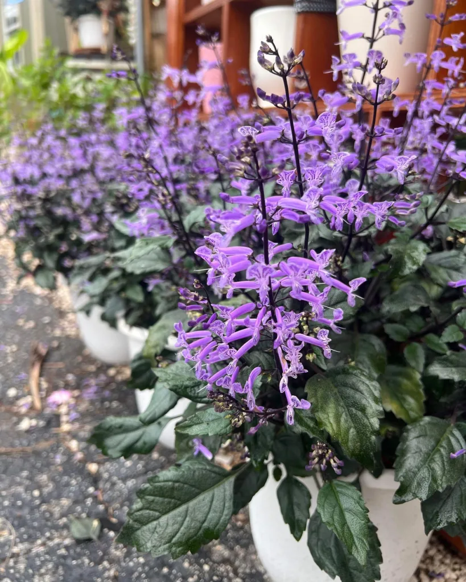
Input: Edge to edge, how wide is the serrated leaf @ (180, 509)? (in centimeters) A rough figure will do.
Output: It measures about 5 cm.
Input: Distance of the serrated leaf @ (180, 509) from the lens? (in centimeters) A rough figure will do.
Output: 42 cm from the camera.
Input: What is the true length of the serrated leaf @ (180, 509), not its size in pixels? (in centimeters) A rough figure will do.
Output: My estimate is 8 cm.
